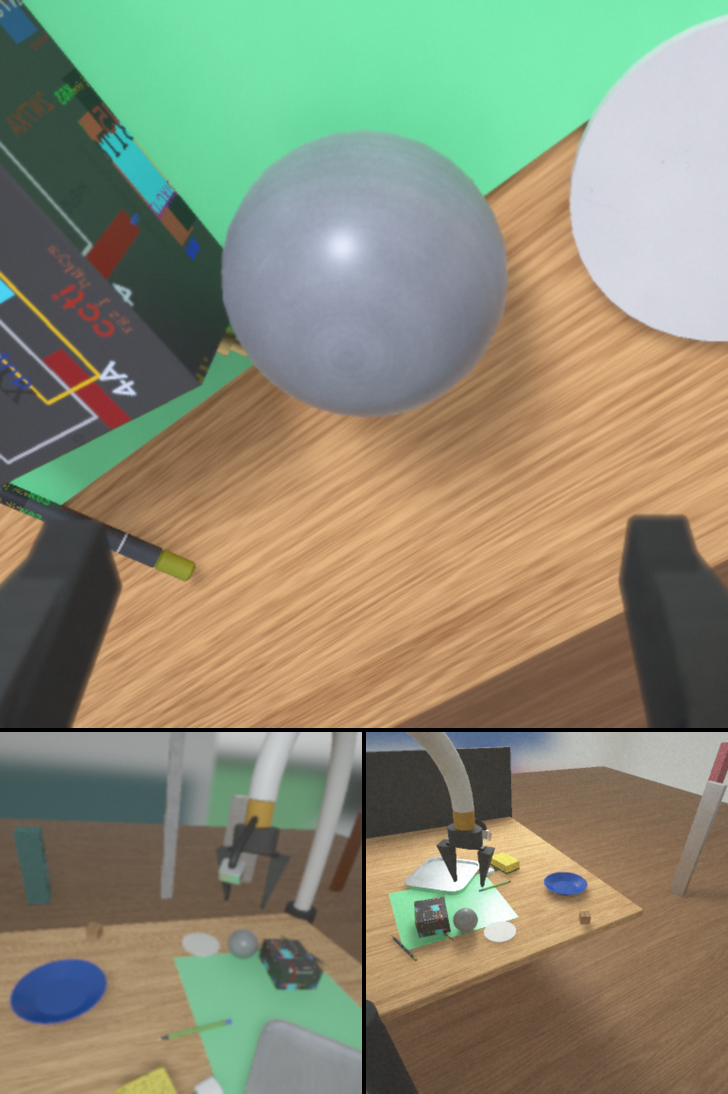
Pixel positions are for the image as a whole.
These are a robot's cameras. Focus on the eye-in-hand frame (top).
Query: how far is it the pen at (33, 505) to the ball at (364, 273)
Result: 18.5 cm
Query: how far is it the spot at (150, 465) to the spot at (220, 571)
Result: 5.3 cm
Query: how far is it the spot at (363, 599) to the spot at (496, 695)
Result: 115.5 cm
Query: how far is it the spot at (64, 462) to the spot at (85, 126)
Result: 12.8 cm
